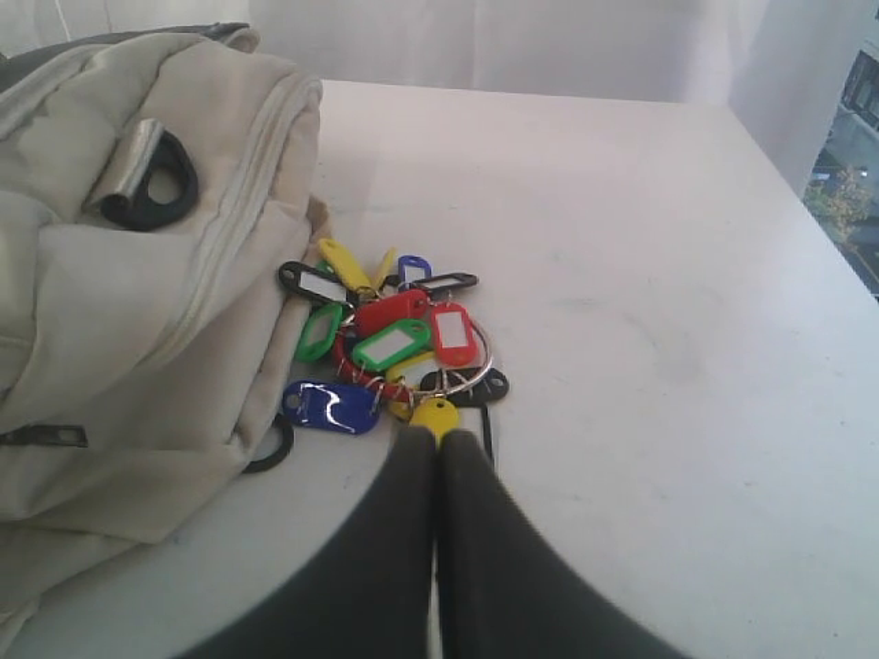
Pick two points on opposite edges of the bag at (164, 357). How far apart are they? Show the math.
Real size ≈ 21.1 cm
Edge pixels: (164, 33), (164, 537)
Size in pixels = 537 - 33 = 504 px
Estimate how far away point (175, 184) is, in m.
0.266
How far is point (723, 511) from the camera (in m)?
0.300
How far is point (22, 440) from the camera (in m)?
0.246
